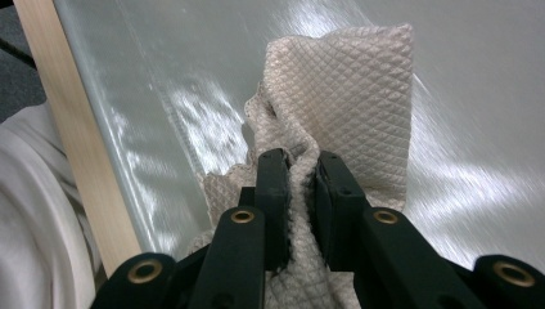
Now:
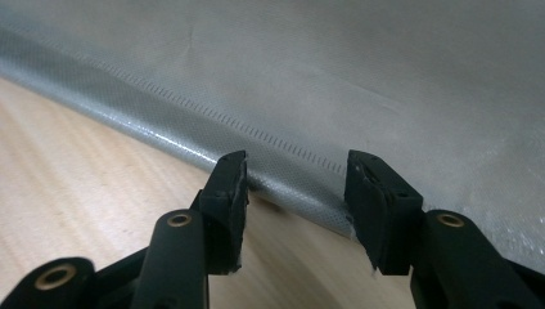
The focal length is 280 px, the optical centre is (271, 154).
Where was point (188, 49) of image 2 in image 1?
[242, 125]
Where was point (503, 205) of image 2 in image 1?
hidden
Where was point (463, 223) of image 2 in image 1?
on the gripper
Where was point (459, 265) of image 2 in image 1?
on the gripper
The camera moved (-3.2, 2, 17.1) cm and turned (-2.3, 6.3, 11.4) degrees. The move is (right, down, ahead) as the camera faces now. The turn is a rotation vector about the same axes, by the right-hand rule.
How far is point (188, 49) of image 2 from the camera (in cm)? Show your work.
Same point in image 1: (242, 125)
Lens distortion: small
Without the rotation = (242, 125) rotated by (2.3, -6.3, -11.4) degrees = (204, 123)
Disparity in y = 123 - 49 = 74 px
Pixels from centre = 123 - 154 = -31 px
Depth = (focal length * move down - pixels from centre * move ahead) / disparity = (280 * 2 - (-31) * 17.1) / 74 = (560 - (-530.1)) / 74 = 1090.1 / 74 = 14.7 cm
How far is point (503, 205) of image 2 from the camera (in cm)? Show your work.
Same point in image 1: hidden, so can't triangulate
Depth by eye: about 11.4 cm
